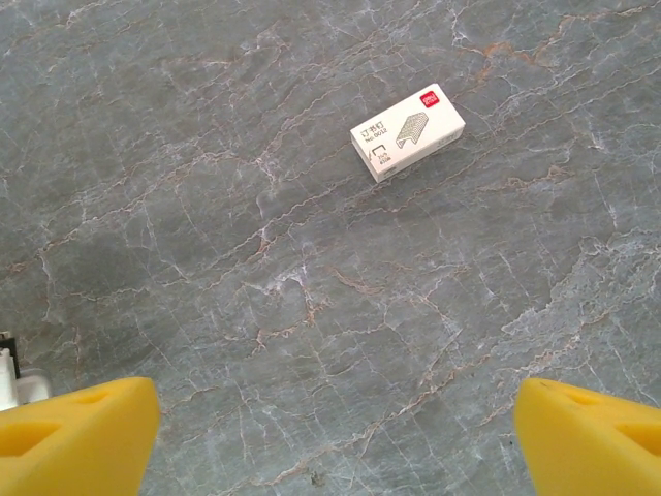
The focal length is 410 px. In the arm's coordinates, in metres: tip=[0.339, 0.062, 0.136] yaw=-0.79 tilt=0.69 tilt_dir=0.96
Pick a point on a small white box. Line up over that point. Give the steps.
Small white box: pixel (408, 130)
Going straight down, the gripper lands at: (368, 364)
Gap right in the image ≈ 0.025 m
Gap up in the image ≈ 0.123 m
Image right, in the arm's axes = (cos(yaw), sin(yaw)) = (cos(-0.79), sin(-0.79)) = (0.704, -0.710)
Image up, in the arm's axes = (-sin(yaw), cos(yaw)) = (0.710, 0.704)
Move = gap right * image right + gap up * image up = 0.025 * (0.704, -0.710) + 0.123 * (0.710, 0.704) = (0.105, 0.069) m
Goal = tip + move = (0.339, 0.062) + (0.105, 0.069) = (0.444, 0.131) m
Distance to move = sqrt(0.105^2 + 0.069^2) = 0.126 m
Lined up to begin with (within 0.02 m)? 0.126 >= 0.02, so no
